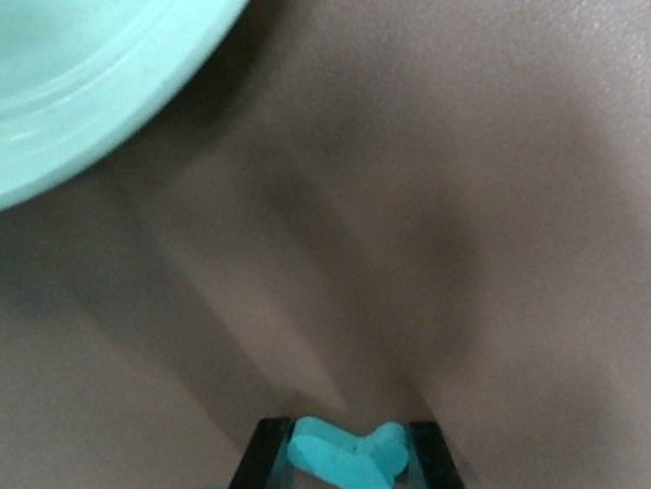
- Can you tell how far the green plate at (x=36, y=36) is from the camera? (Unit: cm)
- Close to 14.3 cm.
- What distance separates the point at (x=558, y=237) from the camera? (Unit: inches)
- I'd say 5.4 in.
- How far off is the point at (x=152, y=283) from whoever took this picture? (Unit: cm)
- About 15.9 cm.
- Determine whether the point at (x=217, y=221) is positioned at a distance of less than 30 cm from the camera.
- yes
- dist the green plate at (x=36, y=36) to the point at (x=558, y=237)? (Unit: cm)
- About 11.5 cm.
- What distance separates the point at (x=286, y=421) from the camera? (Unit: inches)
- The depth is 6.4 in.
